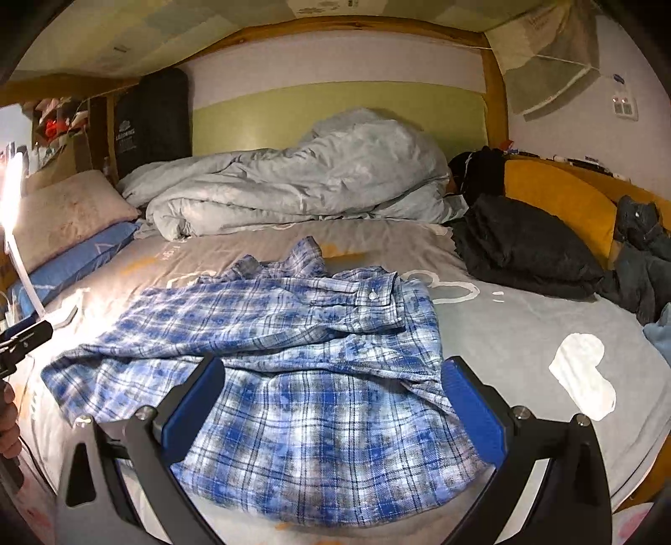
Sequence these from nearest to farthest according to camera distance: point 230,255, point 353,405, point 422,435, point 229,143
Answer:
point 422,435
point 353,405
point 230,255
point 229,143

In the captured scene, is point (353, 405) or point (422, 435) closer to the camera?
point (422, 435)

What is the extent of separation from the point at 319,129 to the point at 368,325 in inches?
37.81

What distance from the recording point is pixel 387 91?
2.917 ft

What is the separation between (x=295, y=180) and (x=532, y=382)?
809 mm

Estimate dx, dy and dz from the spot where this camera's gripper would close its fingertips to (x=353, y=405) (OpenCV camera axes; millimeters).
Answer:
(17, 71, 79)

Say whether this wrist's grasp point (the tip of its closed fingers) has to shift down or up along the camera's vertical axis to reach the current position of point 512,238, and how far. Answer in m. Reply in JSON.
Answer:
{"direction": "up", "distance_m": 0.106}

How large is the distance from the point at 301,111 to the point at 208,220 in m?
0.640

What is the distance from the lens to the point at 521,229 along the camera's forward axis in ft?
1.095

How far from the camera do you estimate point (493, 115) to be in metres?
0.866

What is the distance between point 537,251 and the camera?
1.003ft

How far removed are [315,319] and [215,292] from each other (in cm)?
19.2

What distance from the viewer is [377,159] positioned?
0.683 metres

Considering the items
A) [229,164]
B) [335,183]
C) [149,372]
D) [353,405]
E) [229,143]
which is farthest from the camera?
[229,143]

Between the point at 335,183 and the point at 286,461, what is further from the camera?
the point at 335,183

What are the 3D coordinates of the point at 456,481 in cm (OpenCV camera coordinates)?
(9.2, 14.7, 13.2)

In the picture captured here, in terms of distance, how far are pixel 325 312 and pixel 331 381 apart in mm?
142

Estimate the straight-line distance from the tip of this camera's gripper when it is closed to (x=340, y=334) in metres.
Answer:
0.178

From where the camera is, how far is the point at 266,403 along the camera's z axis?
0.224 meters

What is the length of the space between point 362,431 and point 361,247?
17.69 inches

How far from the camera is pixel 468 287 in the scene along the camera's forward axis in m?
0.379

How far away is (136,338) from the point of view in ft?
0.975

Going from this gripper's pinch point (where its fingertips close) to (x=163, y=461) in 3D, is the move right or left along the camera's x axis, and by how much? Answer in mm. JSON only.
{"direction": "left", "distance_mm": 48}

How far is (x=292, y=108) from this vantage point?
0.931 meters

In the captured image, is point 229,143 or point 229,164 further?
point 229,143

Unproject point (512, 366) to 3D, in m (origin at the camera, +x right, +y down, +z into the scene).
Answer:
(0.201, 0.093, 0.228)

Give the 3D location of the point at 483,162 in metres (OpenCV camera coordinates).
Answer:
(0.569, -0.459, 0.777)
